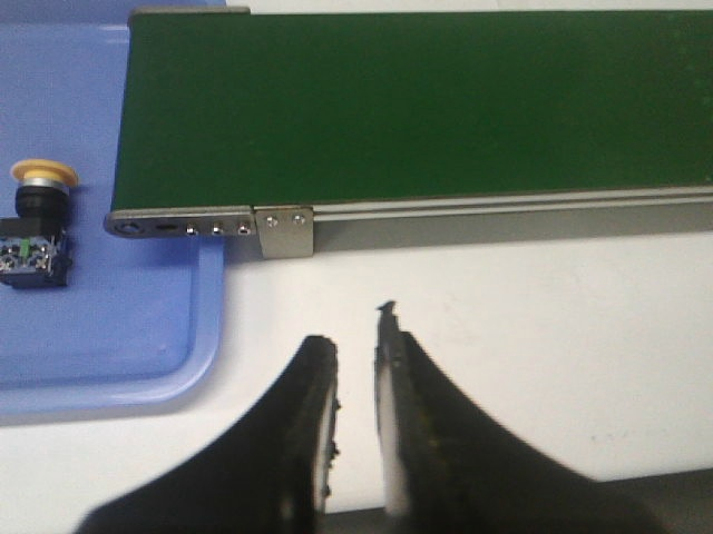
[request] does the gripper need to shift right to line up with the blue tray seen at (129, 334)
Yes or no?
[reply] no
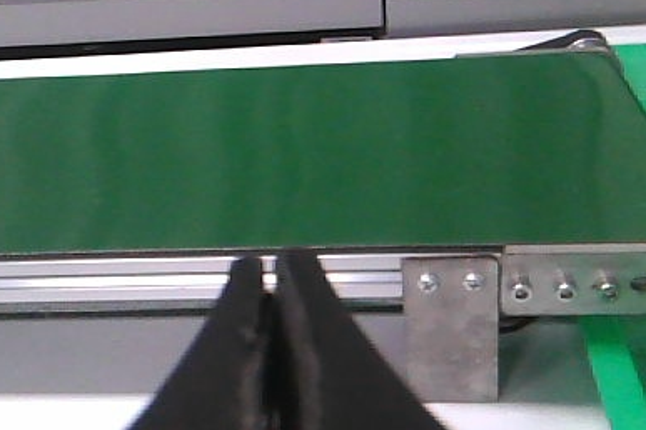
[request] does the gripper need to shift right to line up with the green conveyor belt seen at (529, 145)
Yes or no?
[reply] yes
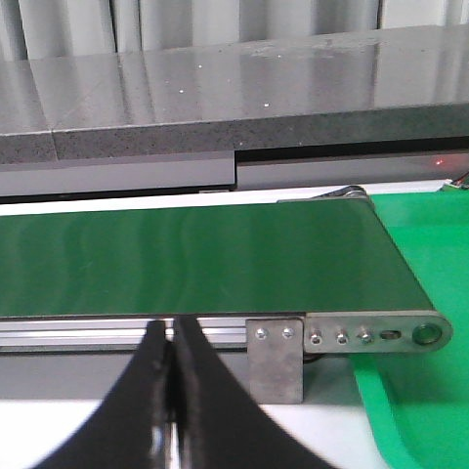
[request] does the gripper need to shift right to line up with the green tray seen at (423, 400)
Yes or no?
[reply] yes
